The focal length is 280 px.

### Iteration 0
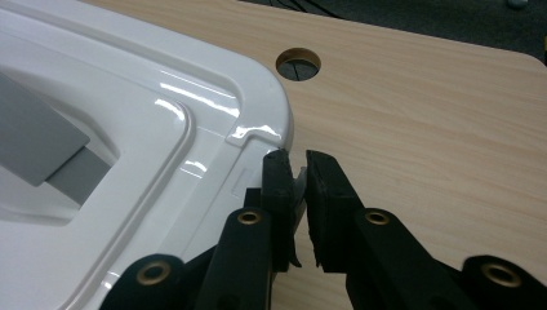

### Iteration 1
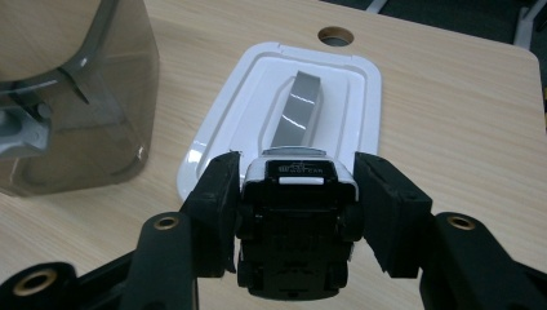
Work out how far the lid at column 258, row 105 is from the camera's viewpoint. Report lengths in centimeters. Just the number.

29.8

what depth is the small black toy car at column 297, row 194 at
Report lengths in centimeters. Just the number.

8.5

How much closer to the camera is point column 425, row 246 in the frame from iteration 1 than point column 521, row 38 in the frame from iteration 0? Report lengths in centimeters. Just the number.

110.2

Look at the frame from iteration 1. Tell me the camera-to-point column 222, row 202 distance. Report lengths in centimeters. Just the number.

7.3

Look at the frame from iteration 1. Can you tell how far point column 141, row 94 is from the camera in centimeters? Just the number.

25.5

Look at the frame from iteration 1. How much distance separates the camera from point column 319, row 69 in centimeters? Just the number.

33.7

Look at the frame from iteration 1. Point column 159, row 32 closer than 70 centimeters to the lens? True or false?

True.

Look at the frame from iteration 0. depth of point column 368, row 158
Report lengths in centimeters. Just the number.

25.3

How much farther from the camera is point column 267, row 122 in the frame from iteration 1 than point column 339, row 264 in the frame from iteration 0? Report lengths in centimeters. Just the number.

20.5

